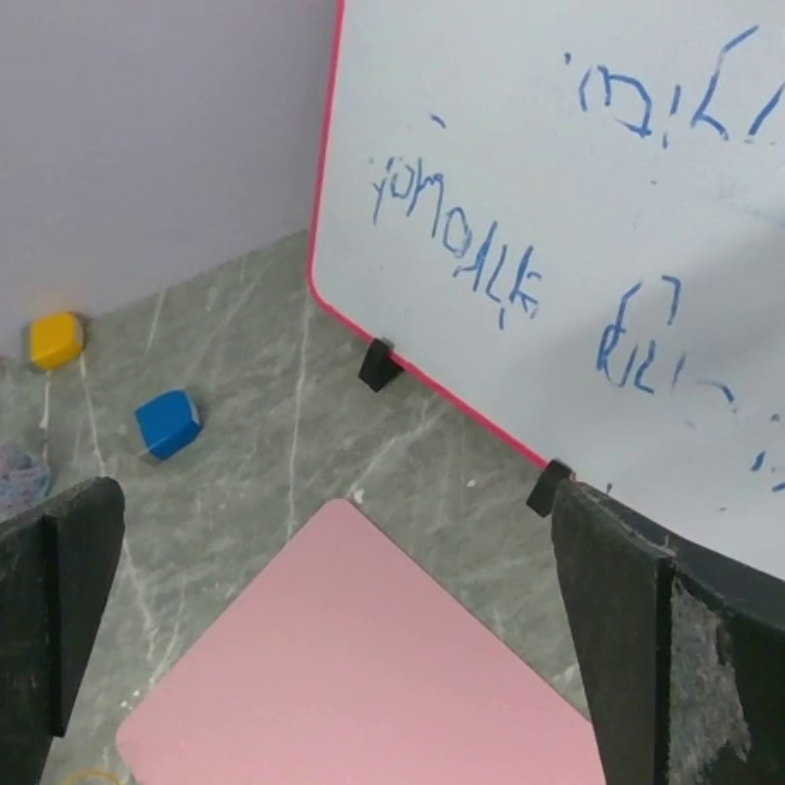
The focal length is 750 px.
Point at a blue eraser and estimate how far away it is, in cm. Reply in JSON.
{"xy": [170, 427], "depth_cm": 56.0}
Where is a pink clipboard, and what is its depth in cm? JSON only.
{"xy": [347, 710], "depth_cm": 43.9}
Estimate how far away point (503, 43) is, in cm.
37.6
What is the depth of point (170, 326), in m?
0.638
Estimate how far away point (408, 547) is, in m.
0.473
